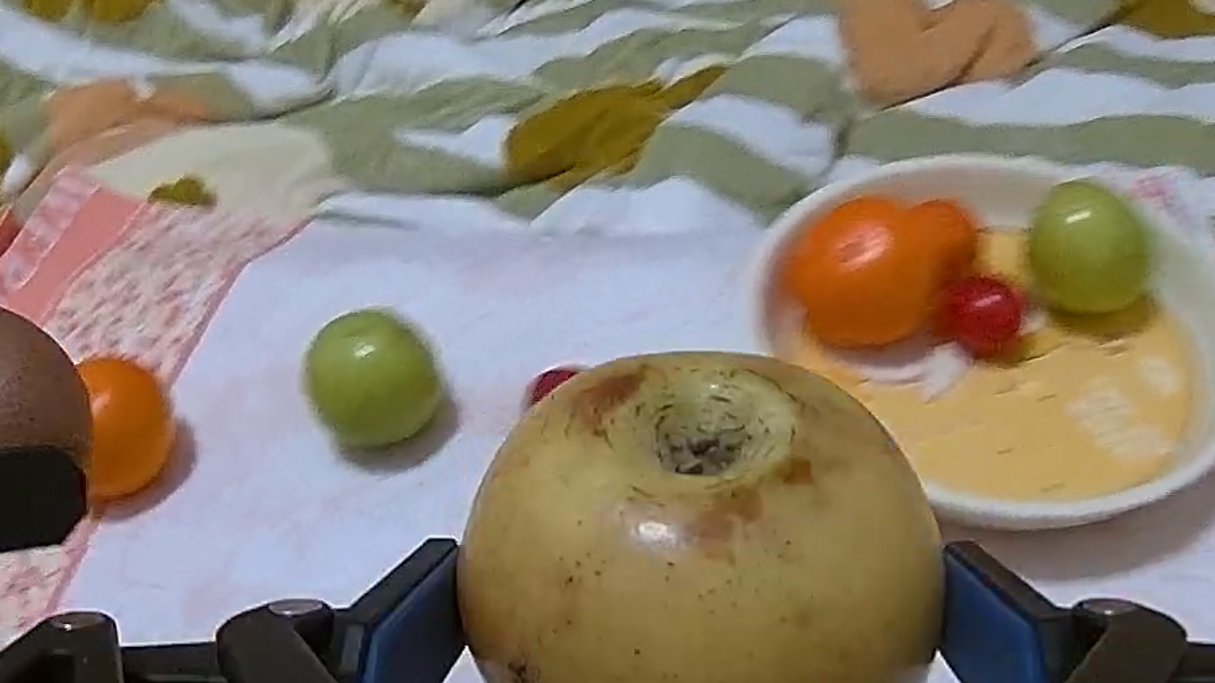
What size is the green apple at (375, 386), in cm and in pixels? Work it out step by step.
Real span ≈ 5.2 cm
Endpoints: (340, 316), (402, 440)
Span in the image = √((402 - 340)² + (440 - 316)²) = 139 px
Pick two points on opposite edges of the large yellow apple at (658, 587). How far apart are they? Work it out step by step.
Real span ≈ 5.9 cm
Endpoints: (459, 587), (941, 587)
Span in the image = 941 - 459 = 482 px
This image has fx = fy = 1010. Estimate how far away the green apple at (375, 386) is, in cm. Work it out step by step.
Depth = focal length × real span / span in the image = 1010 × 5.2 / 139 = 37.8 cm
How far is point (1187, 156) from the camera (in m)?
0.795
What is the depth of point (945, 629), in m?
0.121
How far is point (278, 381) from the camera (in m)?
0.405
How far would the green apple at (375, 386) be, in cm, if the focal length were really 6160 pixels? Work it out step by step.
Depth = focal length × real span / span in the image = 6160 × 5.2 / 139 = 230.4 cm
